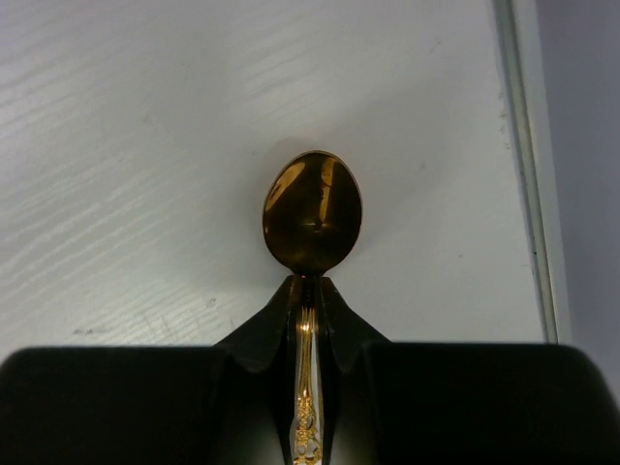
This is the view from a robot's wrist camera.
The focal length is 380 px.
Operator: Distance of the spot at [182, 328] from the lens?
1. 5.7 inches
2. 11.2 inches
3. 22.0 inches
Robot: 1. 5.7 inches
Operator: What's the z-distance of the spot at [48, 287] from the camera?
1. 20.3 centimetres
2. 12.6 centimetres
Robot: 2. 12.6 centimetres
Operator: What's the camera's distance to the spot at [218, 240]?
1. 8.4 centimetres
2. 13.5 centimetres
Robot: 2. 13.5 centimetres
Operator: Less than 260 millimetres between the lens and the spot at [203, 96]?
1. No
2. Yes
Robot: 2. Yes
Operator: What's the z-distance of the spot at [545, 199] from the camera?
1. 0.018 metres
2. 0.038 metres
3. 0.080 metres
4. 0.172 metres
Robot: 4. 0.172 metres
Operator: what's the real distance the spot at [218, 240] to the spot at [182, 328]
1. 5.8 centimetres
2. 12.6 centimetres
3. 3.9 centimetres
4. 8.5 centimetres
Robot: 3. 3.9 centimetres
